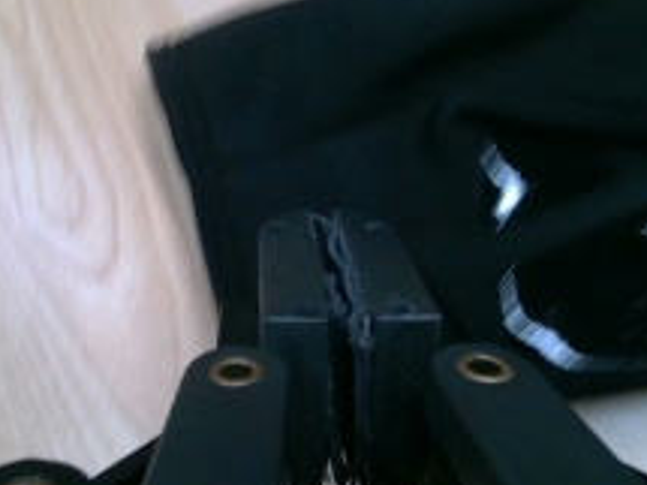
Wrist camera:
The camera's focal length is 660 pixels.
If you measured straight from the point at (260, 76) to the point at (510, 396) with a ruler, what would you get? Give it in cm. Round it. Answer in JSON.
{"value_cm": 9}
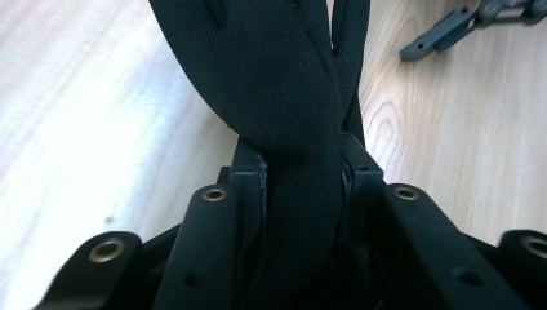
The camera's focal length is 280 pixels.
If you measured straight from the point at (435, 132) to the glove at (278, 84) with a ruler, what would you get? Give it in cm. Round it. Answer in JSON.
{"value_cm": 14}
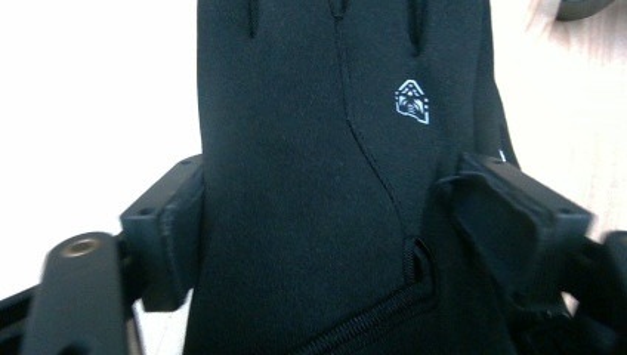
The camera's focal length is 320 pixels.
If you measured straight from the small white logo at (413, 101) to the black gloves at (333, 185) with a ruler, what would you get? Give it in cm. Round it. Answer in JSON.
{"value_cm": 4}
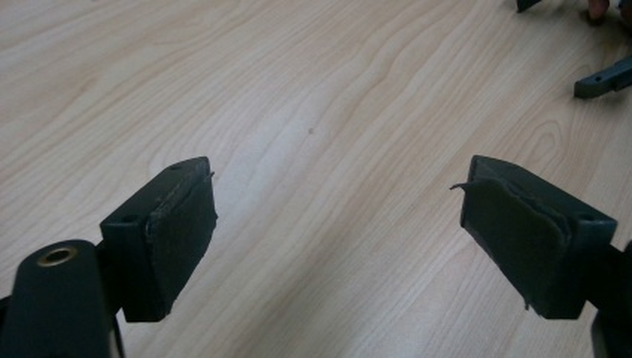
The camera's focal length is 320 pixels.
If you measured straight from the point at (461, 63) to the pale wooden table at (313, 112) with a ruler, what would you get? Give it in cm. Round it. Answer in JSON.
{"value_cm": 12}
